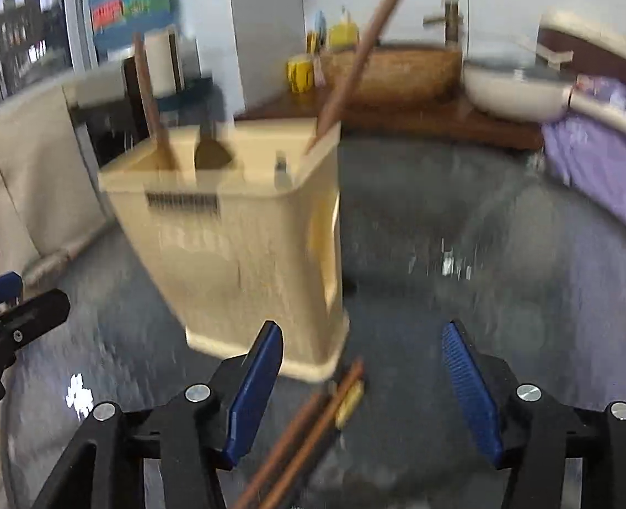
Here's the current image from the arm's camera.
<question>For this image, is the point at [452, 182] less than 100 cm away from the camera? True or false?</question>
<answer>true</answer>
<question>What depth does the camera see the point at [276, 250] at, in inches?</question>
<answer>It's 6 in away.</answer>
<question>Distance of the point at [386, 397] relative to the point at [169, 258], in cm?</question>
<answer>Approximately 17 cm.</answer>
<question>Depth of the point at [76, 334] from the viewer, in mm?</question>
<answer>Around 297 mm.</answer>
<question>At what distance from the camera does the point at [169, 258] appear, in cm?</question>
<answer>The depth is 20 cm.</answer>
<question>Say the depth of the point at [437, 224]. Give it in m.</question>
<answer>Estimated at 0.36 m.</answer>
